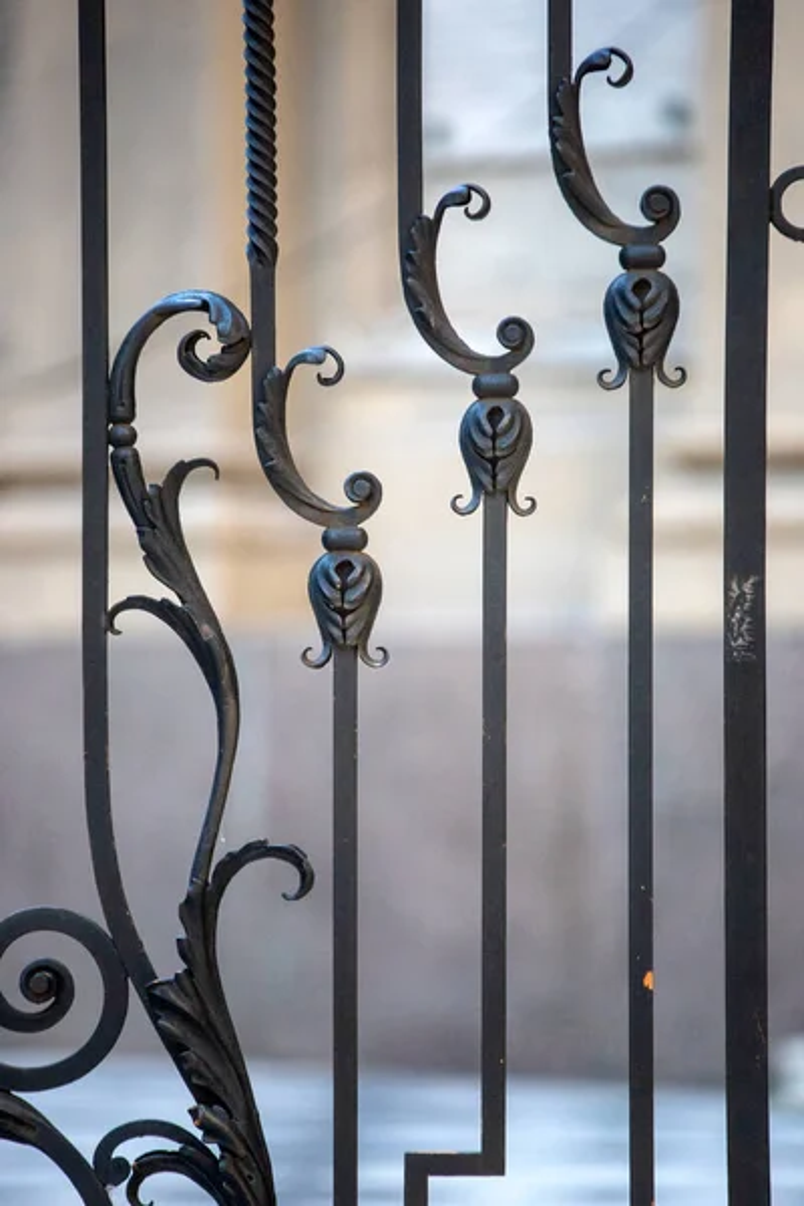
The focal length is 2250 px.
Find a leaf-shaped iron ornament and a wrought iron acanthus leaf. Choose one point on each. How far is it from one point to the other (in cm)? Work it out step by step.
Leaf-shaped iron ornament: pixel (640, 244), depth ≈ 145.8 cm
Wrought iron acanthus leaf: pixel (342, 523), depth ≈ 148.0 cm
Offset in the image plane ≈ 26.5 cm
Depth offset = 148.0 - 145.8 = 2.2 cm
Total distance = sqrt(offset in the image plane^2 + depth offset^2) = sqrt(26.5^2 + 2.2^2) = 26.6 cm
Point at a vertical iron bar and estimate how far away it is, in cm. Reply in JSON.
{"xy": [493, 825], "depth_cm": 147.5}
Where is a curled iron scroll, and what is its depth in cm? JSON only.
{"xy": [583, 175], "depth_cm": 146.1}
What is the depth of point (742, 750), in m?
1.457
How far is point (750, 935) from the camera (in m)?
1.450
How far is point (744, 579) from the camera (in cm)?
146.3
